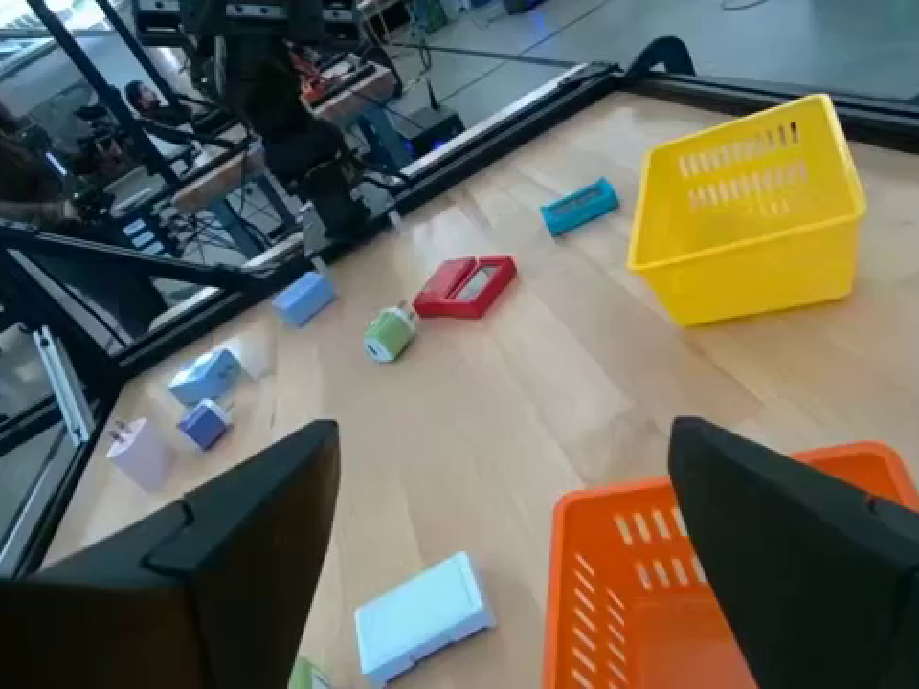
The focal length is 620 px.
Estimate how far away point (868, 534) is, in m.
0.06
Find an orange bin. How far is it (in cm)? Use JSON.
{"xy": [636, 624], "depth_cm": 24.4}
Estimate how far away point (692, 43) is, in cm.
328.5
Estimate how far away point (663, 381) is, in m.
0.34
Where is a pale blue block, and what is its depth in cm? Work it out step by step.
Position in the image: (431, 611)
Opposite edges: (360, 651), (479, 587)
Apparent size = √((479 − 360)² + (651 − 587)²) = 135 px
Real size ≈ 6.1 cm
Depth = focal length × real size ÷ apparent size = 620 × 6.1 ÷ 135 = 28.0 cm
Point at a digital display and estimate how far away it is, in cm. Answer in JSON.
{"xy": [479, 280], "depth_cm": 50.7}
